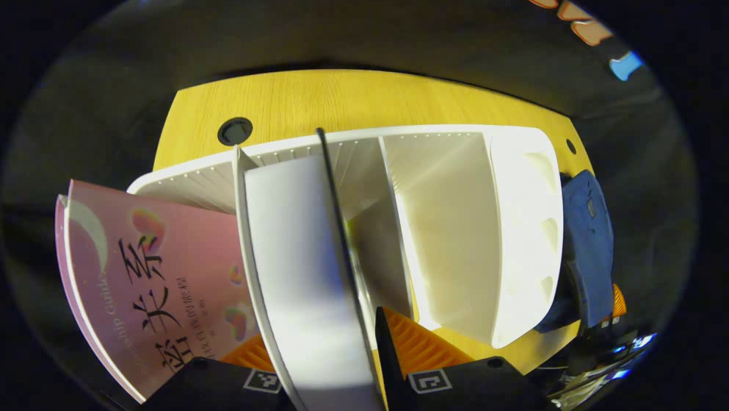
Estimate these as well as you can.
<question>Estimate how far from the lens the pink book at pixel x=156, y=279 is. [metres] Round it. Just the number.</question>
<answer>0.08</answer>
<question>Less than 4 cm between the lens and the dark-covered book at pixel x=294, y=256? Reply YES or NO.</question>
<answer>NO.</answer>
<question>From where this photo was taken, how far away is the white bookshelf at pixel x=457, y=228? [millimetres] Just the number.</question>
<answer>217</answer>
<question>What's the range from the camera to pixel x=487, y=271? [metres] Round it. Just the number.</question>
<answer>0.18</answer>
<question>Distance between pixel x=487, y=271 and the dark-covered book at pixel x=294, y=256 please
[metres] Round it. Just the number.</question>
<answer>0.17</answer>
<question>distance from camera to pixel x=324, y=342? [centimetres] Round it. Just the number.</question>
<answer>7</answer>
